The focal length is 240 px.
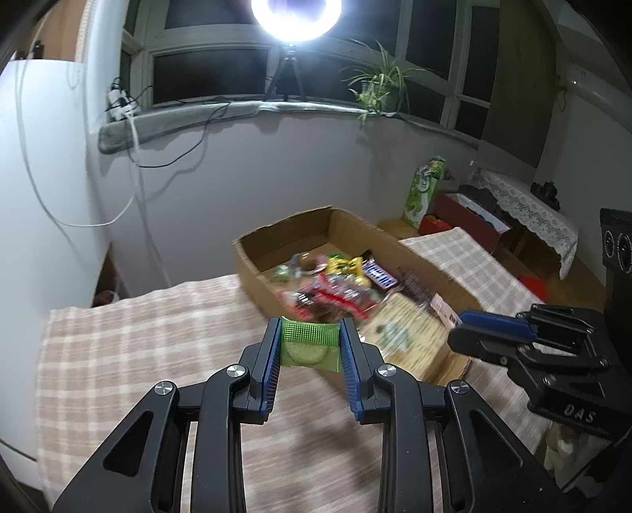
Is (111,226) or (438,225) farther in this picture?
(438,225)

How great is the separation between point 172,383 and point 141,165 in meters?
0.630

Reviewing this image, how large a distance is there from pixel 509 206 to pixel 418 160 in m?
0.614

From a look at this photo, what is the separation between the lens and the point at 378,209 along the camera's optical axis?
94.2cm

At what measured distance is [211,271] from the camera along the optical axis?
76.3 centimetres

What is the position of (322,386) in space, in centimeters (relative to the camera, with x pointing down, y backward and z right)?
(11.8, -21.1, 1.1)

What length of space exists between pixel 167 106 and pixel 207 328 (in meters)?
1.292

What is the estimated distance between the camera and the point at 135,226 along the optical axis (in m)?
0.554

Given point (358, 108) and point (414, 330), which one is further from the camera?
point (358, 108)

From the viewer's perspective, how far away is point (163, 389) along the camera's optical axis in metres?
0.063

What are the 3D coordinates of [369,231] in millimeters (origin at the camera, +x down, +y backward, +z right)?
(-42, -327, 81)

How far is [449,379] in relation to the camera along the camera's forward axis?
17.6 centimetres

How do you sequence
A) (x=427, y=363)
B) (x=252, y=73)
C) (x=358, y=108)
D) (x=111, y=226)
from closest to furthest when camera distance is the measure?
(x=427, y=363) < (x=111, y=226) < (x=358, y=108) < (x=252, y=73)

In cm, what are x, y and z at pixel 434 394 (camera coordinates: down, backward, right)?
(4.6, -6.8, 4.3)

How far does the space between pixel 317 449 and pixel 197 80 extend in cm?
149.8

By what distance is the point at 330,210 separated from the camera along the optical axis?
35.4cm

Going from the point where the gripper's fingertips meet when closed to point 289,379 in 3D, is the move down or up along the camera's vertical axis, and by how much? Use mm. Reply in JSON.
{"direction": "down", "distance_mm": 78}

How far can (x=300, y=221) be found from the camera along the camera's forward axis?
329mm

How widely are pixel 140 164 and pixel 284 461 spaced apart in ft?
2.187

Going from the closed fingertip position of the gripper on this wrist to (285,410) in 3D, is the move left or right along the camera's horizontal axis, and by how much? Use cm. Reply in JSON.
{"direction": "left", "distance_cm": 2.3}

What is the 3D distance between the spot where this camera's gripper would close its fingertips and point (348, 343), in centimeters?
3.6

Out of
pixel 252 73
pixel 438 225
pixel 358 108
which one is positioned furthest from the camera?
pixel 252 73

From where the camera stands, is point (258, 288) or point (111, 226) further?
point (111, 226)

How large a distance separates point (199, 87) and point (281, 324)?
4.646 feet

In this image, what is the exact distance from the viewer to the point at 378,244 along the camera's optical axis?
1.057 ft

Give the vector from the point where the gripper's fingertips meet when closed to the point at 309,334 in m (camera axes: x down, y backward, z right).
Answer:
(0.000, 0.017, -0.001)

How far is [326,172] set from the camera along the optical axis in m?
0.735
